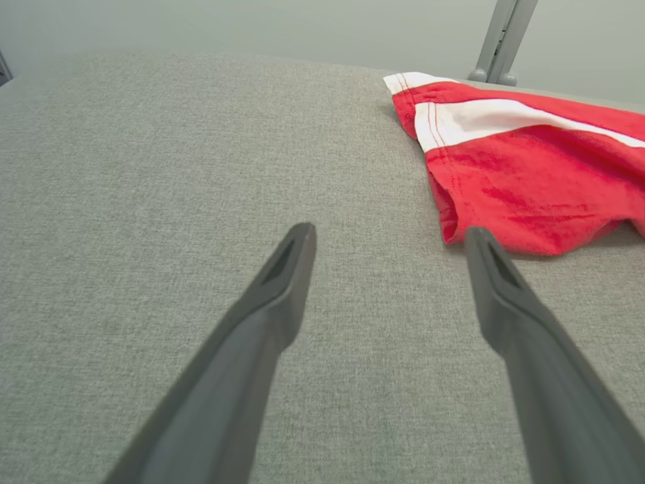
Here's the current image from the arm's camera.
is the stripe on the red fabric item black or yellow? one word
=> White
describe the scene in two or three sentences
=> A red fabric item with white trim lies on a grey, woven-looking surface at the upper right. Two dark grey gripper fingers reach in from the bottom of the frame. Behind the surface is a pale background with a grey metal-looking post near the top.
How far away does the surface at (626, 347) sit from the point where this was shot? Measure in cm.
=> 18.8 cm
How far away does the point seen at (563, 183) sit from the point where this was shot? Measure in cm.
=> 22.4 cm
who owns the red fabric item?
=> Can't tell who owns it from the photo.
